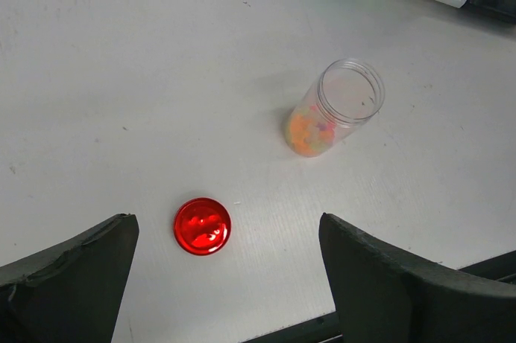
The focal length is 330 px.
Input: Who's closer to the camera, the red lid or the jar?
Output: The jar
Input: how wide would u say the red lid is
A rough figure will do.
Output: 0.06 m
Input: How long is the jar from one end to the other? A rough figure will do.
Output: 0.13 m
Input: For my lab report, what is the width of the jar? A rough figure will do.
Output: 0.06 m
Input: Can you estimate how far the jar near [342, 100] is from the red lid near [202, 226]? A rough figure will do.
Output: 0.20 m
